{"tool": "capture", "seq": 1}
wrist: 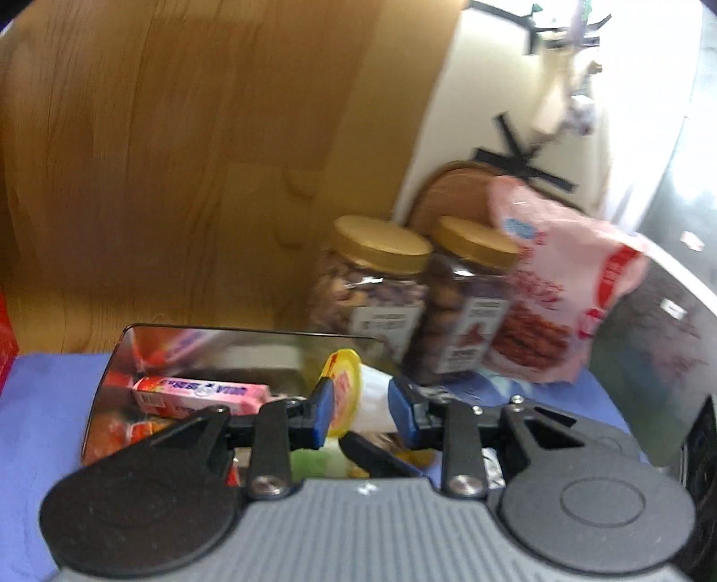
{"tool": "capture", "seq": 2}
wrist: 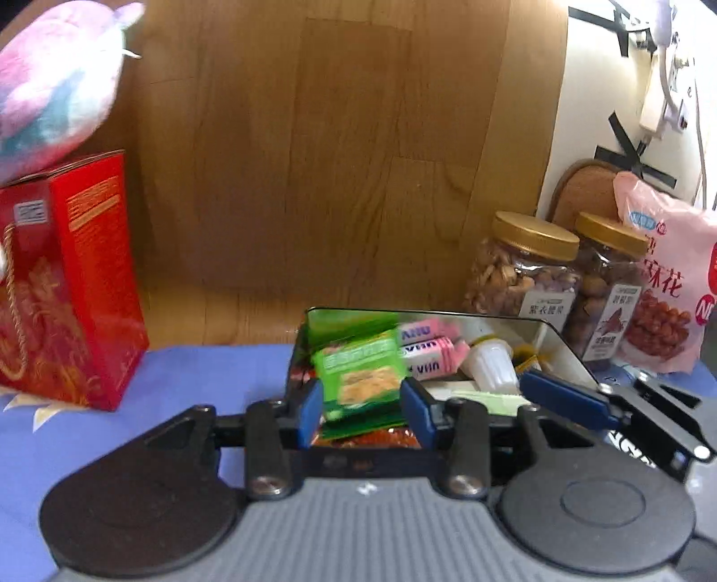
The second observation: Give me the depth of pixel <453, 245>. about 351 mm
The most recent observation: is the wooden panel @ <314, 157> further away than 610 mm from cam no
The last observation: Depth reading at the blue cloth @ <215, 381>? about 267 mm
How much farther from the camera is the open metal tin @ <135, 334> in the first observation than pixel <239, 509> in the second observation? 154 mm
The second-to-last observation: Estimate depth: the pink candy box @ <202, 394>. about 208 mm
